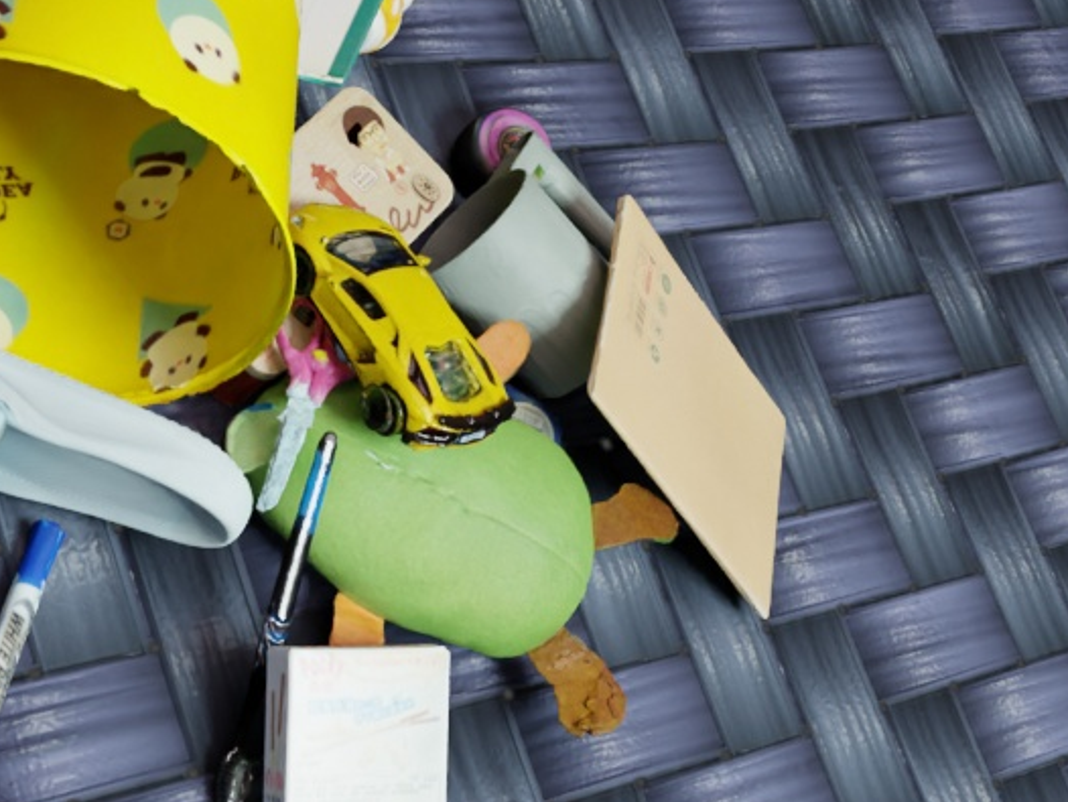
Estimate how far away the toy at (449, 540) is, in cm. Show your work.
Edge pixels: (270, 393), (663, 540)
Real size ≈ 21.3 cm
Size in the image = √((663 − 270)² + (540 − 393)²) = 420 px
Focal length ≈ 1860 px
Depth = focal length × real size ÷ size in the image = 1860 × 21.3 ÷ 420 = 94.3 cm
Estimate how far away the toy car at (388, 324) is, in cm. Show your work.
Edge pixels: (294, 210), (474, 440)
Real size ≈ 14.3 cm
Size in the image = √((474 − 294)² + (440 − 210)²) = 292 px
Depth = focal length × real size ÷ size in the image = 1860 × 14.3 ÷ 292 = 91.1 cm
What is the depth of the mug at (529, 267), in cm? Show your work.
Edge pixels: (439, 220), (586, 382)
Real size ≈ 12.2 cm
Size in the image = √((586 − 439)² + (382 − 220)²) = 219 px
Depth = focal length × real size ÷ size in the image = 1860 × 12.2 ÷ 219 = 103.6 cm
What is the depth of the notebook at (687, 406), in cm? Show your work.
Edge pixels: (621, 198), (764, 618)
Real size ≈ 24.7 cm
Size in the image = √((764 − 621)² + (618 − 198)²) = 444 px
Depth = focal length × real size ÷ size in the image = 1860 × 24.7 ÷ 444 = 103.5 cm
